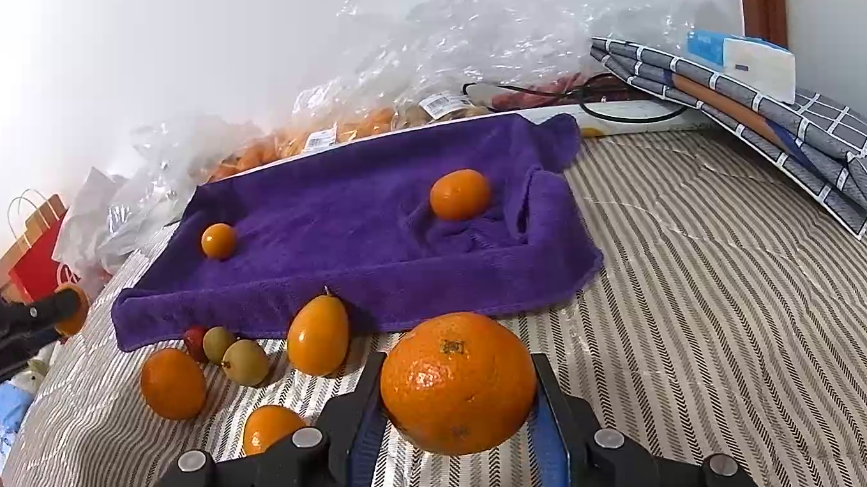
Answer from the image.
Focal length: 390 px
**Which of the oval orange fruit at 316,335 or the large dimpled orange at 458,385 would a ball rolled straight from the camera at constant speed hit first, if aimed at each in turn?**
the large dimpled orange

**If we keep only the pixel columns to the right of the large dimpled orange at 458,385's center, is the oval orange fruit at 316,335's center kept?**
no

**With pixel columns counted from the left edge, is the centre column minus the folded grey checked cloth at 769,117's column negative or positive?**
negative

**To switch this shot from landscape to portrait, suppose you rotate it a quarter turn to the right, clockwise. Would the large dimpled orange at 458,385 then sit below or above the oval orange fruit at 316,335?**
below

